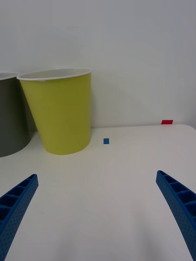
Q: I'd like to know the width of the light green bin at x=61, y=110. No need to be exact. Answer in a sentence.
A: It measures about 17 centimeters.
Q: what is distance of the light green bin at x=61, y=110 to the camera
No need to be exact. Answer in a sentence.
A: The depth is 41 centimeters.
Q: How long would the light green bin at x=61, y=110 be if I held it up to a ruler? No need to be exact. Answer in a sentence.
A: I make the light green bin at x=61, y=110 about 28 centimeters.
